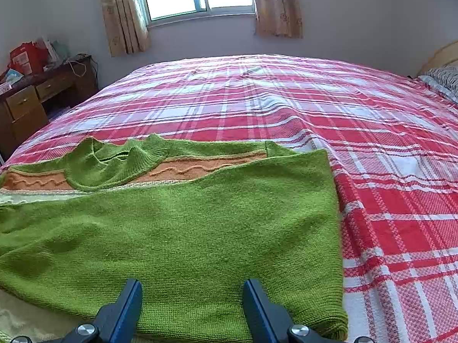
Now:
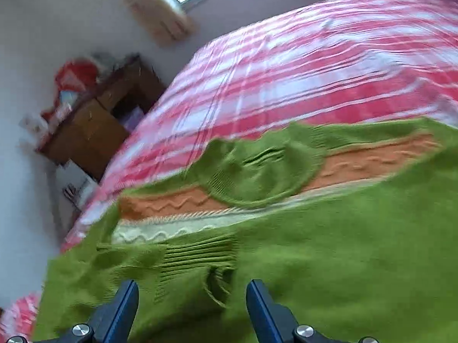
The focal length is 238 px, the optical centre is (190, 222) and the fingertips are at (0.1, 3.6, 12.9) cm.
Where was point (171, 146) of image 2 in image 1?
[62, 140]
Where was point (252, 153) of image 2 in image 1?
[111, 154]
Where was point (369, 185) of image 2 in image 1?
[180, 183]
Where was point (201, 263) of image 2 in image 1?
[34, 221]
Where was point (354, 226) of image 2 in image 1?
[149, 208]
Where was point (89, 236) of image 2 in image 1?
out of view
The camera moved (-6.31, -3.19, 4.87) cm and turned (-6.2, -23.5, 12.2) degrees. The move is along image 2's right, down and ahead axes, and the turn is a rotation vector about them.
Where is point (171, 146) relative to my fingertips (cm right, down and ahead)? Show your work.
Match in image 1: (62, 140)
Lens distortion: too large to triangulate
Estimated depth ≈ 33.2 cm
Right of the camera ≈ -2.8 cm
Down from the camera ≈ -11.0 cm
Offset = (right, down, depth) − fingertips = (-2.8, -11.0, 33.2) − (0.1, 3.6, 12.9) = (-2.9, -14.6, 20.3) cm
Between the fingers? no
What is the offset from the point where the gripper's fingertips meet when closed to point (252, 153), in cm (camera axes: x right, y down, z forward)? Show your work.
Match in image 1: (111, 154)
Lens distortion: too large to triangulate
Estimated depth ≈ 22.0 cm
Right of the camera ≈ 6.0 cm
Down from the camera ≈ -6.8 cm
Offset = (right, down, depth) − fingertips = (6.0, -6.8, 22.0) − (0.1, 3.6, 12.9) = (5.9, -10.4, 9.1) cm
Between the fingers? no
